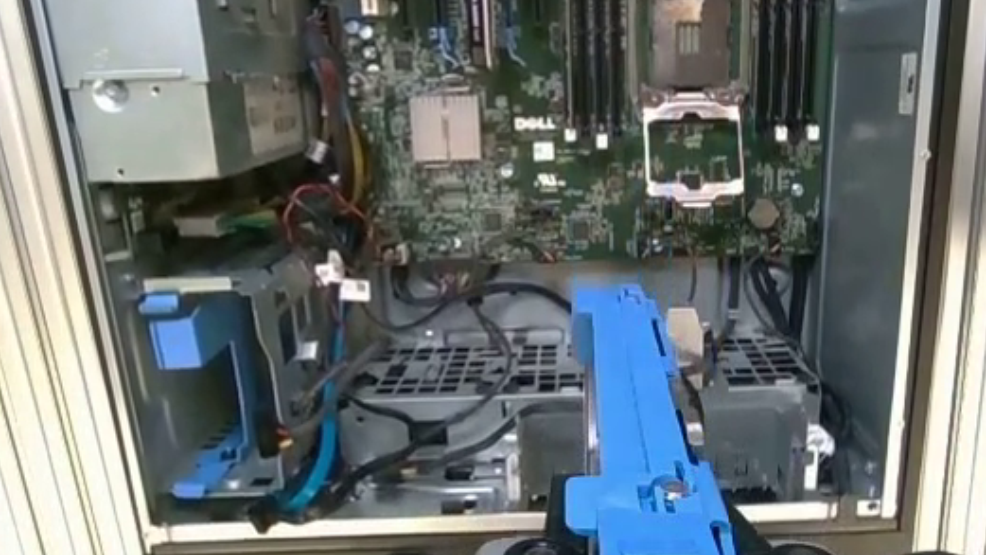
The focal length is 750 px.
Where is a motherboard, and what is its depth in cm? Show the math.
Position in the image: (580, 4)
Edge pixels: (337, 35), (831, 35)
Apparent size = 831 − 337 = 494 px
Physical size ≈ 31.6 cm
Depth = focal length × physical size / apparent size = 750 × 31.6 / 494 = 48.0 cm
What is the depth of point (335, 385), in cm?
45.3
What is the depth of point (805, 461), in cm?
41.2
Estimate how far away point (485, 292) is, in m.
0.52
